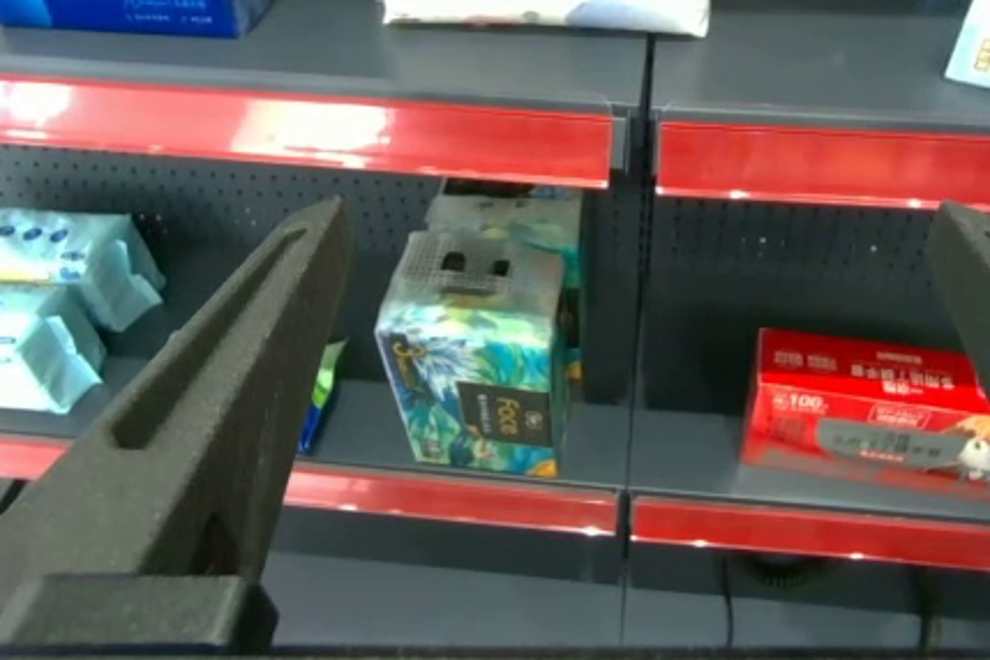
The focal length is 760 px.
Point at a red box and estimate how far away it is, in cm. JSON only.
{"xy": [868, 414], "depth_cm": 63.0}
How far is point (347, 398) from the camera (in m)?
0.720
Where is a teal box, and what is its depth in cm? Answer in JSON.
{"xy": [467, 317], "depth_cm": 56.8}
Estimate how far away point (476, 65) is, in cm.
43.2
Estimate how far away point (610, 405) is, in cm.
74.1
